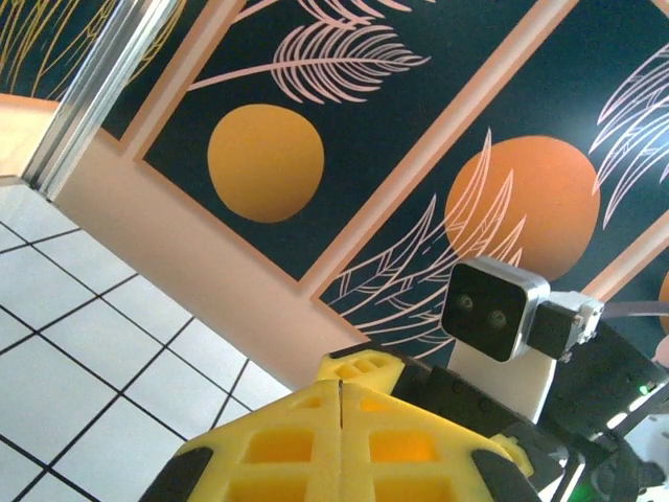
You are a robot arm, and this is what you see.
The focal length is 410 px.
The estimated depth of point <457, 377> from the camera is 20.6cm.
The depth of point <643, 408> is 25.6cm.
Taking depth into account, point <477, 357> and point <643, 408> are 13.9cm apart.
